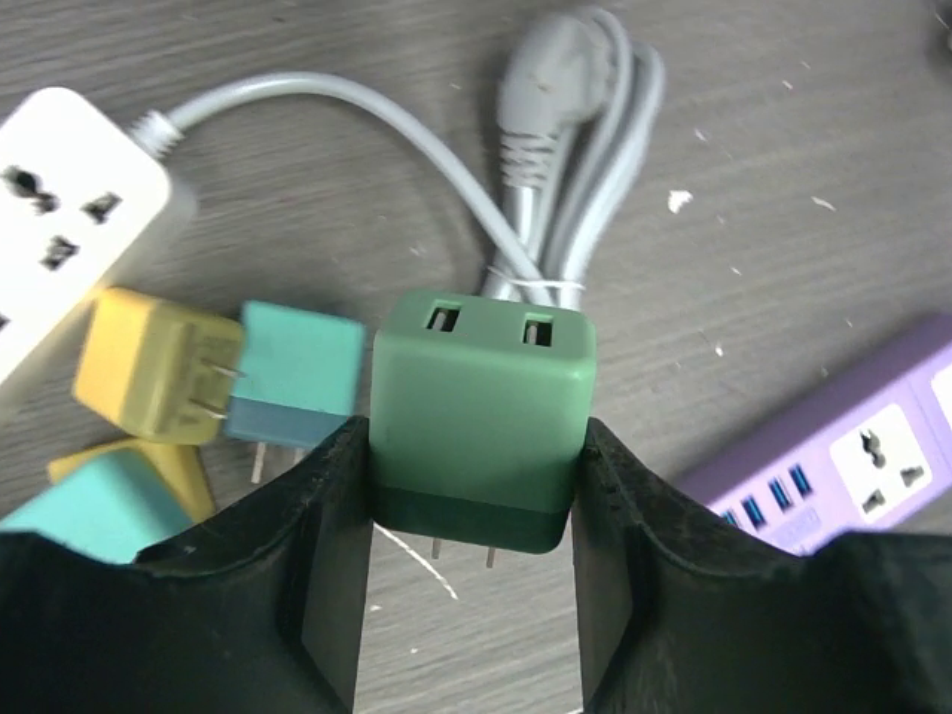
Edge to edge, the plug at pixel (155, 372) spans 5 centimeters.
